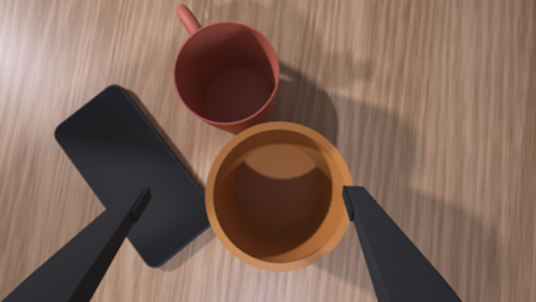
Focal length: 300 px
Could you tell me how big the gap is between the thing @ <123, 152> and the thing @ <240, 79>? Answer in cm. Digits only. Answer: 4.5
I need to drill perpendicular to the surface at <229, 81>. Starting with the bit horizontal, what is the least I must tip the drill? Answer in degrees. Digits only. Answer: 90
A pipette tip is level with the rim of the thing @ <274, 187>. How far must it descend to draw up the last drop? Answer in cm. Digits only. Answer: 7.9
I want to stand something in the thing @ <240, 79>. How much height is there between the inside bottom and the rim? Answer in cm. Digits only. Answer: 6.9
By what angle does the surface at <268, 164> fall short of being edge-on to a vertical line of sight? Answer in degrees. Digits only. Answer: 90
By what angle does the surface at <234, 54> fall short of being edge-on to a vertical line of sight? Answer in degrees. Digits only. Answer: 5
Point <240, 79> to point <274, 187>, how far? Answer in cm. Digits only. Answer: 10.3
